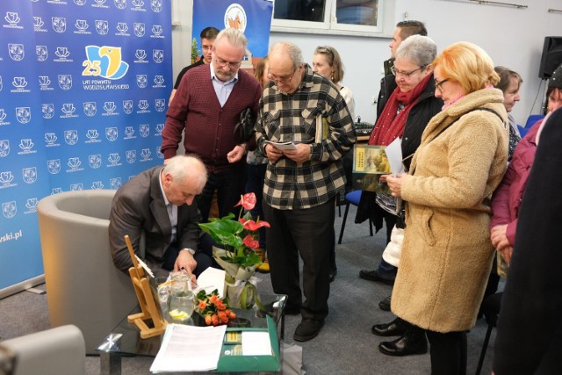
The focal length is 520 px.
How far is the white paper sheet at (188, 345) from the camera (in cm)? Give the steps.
Edges: (150, 371), (225, 326)
Physical size ≈ 28.5 cm
Size in pixels = √((225 - 150)² + (371 - 326)²) = 87 px
Depth = focal length · physical size / size in pixels = 520 · 28.5 / 87 = 170.3 cm
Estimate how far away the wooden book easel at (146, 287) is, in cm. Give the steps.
Edges: (124, 235), (161, 336)
Physical size ≈ 39.5 cm
Size in pixels = √((161 - 124)² + (336 - 235)²) = 108 px
Depth = focal length · physical size / size in pixels = 520 · 39.5 / 108 = 190.2 cm
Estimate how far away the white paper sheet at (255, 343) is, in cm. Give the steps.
Edges: (241, 343), (271, 343)
Physical size ≈ 10.0 cm
Size in pixels = 271 - 241 = 30 px
Depth = focal length · physical size / size in pixels = 520 · 10.0 / 30 = 173.3 cm
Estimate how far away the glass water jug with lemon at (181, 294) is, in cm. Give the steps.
Edges: (181, 270), (181, 323)
Physical size ≈ 19.3 cm
Size in pixels = 323 - 270 = 53 px
Depth = focal length · physical size / size in pixels = 520 · 19.3 / 53 = 189.4 cm
